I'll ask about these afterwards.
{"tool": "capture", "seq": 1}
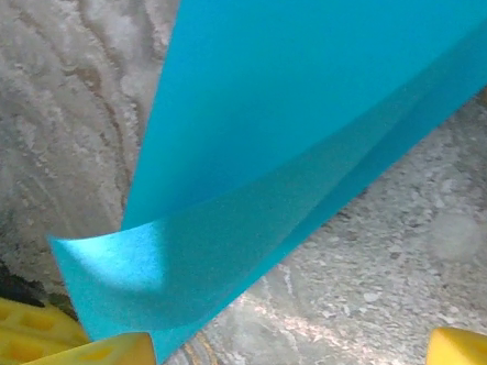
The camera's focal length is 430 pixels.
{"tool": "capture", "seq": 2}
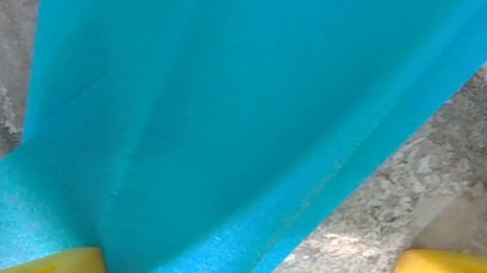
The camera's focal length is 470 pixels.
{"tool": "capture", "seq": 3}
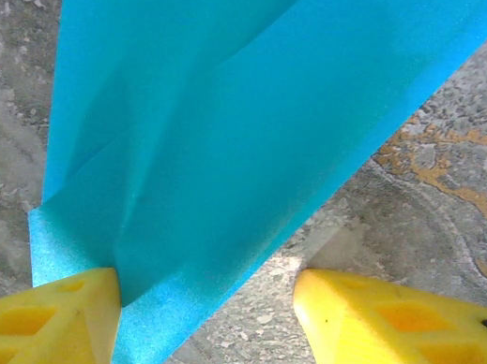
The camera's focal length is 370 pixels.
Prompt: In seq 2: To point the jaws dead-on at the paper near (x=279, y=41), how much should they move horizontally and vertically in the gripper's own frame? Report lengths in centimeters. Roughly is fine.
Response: 0 right, 5 up

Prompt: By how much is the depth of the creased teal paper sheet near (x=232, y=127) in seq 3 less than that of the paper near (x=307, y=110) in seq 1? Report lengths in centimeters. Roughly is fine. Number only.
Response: 3

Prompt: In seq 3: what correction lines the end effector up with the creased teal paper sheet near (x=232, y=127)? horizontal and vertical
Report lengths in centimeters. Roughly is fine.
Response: 0 right, 4 up

